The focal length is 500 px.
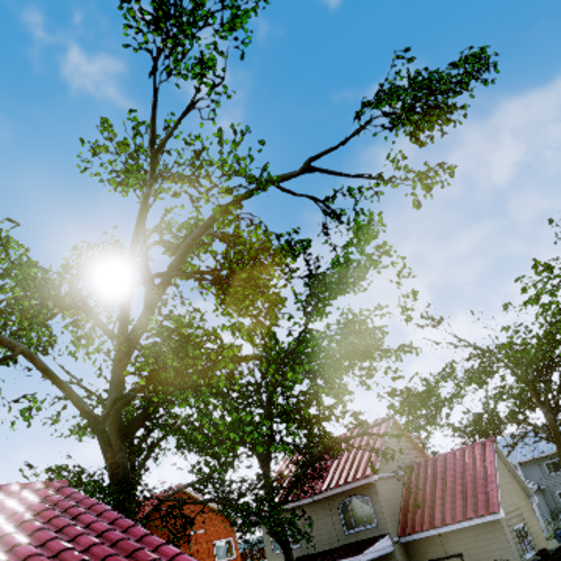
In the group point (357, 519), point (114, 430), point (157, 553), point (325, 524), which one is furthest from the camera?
point (357, 519)

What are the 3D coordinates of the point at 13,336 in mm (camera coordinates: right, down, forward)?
(-11080, 2435, 21113)

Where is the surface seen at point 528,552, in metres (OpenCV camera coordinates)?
(12.11, 13.29, 23.28)

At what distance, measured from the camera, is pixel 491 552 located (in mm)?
21543

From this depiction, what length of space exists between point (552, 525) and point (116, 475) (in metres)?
36.8

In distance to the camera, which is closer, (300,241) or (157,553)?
(157,553)

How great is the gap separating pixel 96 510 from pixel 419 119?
66.1ft

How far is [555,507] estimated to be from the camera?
164ft

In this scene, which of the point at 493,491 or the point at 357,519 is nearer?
the point at 493,491

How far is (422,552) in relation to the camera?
2340cm

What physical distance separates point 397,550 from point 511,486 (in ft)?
22.8

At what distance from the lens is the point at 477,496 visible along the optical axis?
2291 cm

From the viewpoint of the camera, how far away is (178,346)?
17411mm

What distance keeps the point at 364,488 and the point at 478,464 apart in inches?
230

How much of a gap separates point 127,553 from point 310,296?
8.82 meters

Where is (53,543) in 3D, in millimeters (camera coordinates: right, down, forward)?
(-3947, 4624, 8666)

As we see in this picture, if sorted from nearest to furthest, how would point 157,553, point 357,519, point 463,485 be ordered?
point 157,553
point 463,485
point 357,519

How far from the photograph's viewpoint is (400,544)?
23.8 metres

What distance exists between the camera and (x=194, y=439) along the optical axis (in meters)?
20.4

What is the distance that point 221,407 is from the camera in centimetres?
1456

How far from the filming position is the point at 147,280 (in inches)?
839

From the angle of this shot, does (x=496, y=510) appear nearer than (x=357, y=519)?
Yes

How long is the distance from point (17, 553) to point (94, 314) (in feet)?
49.5
